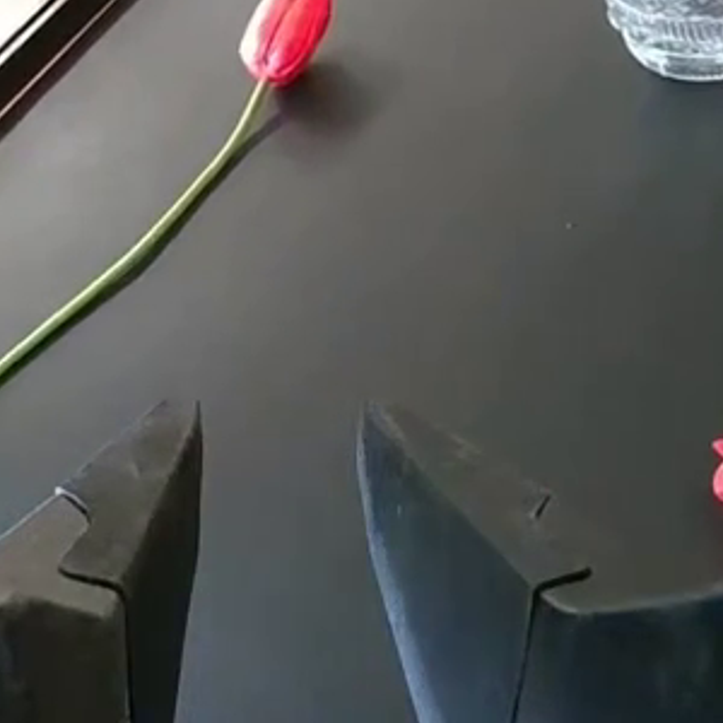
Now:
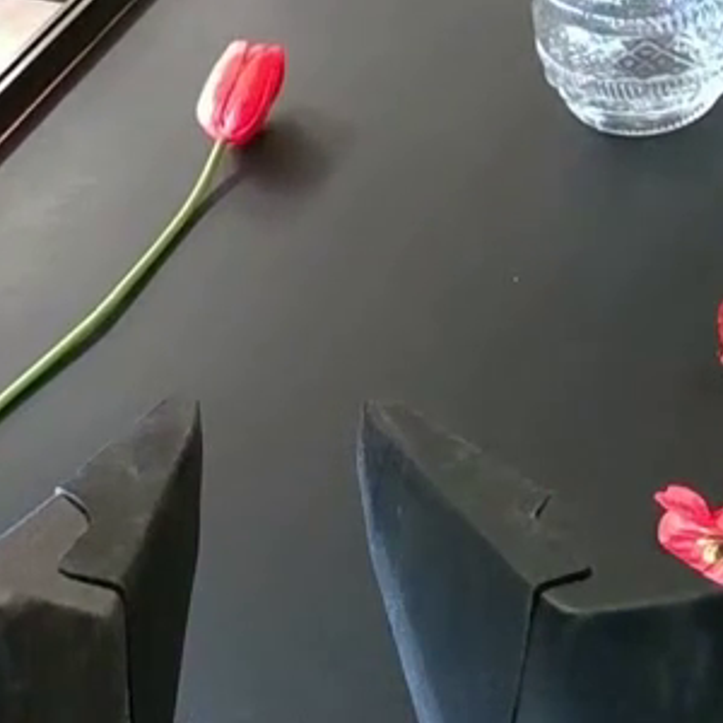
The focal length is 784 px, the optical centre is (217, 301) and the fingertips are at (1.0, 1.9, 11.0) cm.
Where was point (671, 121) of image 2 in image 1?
out of view
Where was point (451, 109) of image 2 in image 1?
[506, 51]
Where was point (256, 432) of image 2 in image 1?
[274, 400]
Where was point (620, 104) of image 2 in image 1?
[689, 46]
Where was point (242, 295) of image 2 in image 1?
[282, 238]
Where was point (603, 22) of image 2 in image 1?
out of view
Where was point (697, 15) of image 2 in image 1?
out of view
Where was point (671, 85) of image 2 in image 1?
out of view
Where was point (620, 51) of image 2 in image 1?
out of view
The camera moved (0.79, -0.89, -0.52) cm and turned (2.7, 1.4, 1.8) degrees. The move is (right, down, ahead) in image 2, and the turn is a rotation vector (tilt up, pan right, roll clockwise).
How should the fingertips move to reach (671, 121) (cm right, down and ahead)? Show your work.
In image 1: out of view, so can't triangulate
Depth by eye ≈ 27.6 cm
Right of the camera ≈ 16.2 cm
Down from the camera ≈ -6.4 cm
From the fingertips = (right, down, depth) − fingertips = (16.2, -6.4, 27.6) − (1.0, 1.9, 11.0) = (15.2, -8.3, 16.6) cm
Between the fingers? no
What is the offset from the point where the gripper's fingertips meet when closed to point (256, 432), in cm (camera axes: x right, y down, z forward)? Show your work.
In image 1: (274, 400)
Lens distortion: small
Without the rotation = (274, 400) rotated by (-2.7, -1.4, -1.8) degrees = (259, 436)
Shift in y = 436 − 432 = 4 px, too small to triangulate
Depth by eye ≈ 26.9 cm
Right of the camera = (x − centre x) × depth / focal length = (256 − 217) × 26.9 / 784 = 1.3 cm
Down from the camera = (y − centre y) × depth / focal length = (432 − 301) × 26.9 / 784 = 4.5 cm
From the fingertips = (right, down, depth) − fingertips = (1.3, 4.5, 26.9) − (1.0, 1.9, 11.0) = (0.3, 2.6, 15.9) cm
Between the fingers? no
